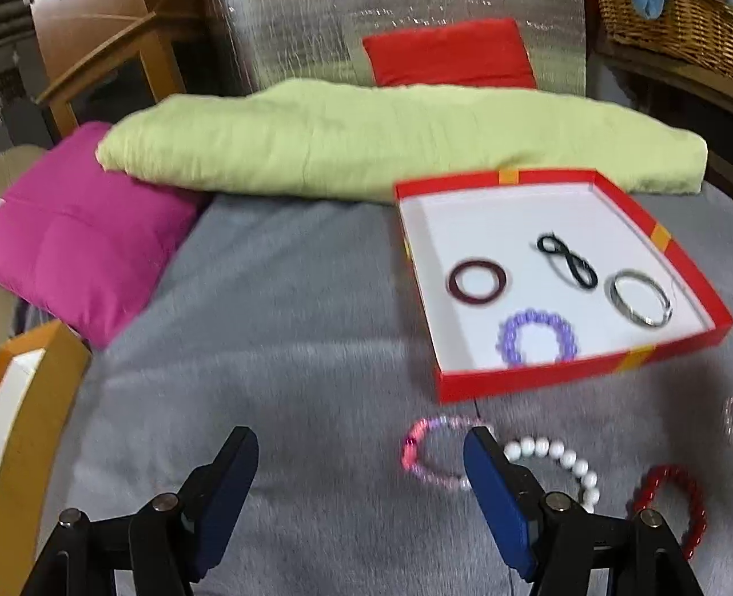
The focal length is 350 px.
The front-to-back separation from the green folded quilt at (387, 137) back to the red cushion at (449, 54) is 13.0 in.
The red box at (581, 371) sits 7.3 in from the camera.
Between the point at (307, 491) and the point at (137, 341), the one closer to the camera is the point at (307, 491).
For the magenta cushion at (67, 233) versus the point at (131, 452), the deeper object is the magenta cushion at (67, 233).
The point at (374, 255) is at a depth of 12.9 in.
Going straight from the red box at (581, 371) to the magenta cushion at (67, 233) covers 20.7 in.
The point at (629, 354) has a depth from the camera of 6.9 in.
